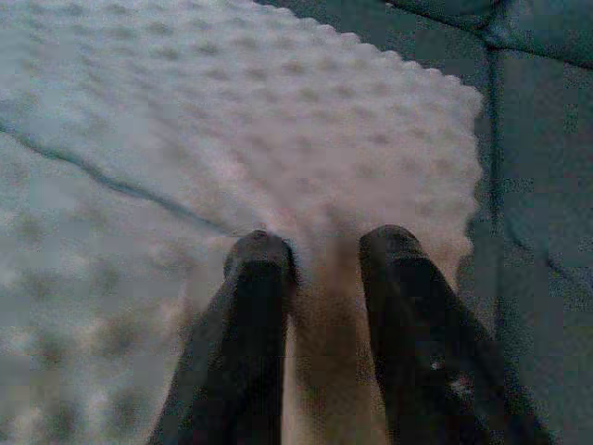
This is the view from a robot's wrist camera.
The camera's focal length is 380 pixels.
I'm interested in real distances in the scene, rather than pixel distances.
Distance from the spot at (325, 327) to the spot at (246, 315)?
=> The vector from the spot at (246, 315) to the spot at (325, 327) has a length of 3.7 centimetres.
which is nearer, the spot at (390, 216) or the spot at (349, 124)
=> Checking the spot at (390, 216) against the spot at (349, 124), the one with less depth is the spot at (390, 216).
How much distance separates the camera from the spot at (356, 75)?
=> Seen from the camera, the spot at (356, 75) lies at a depth of 19.4 centimetres.
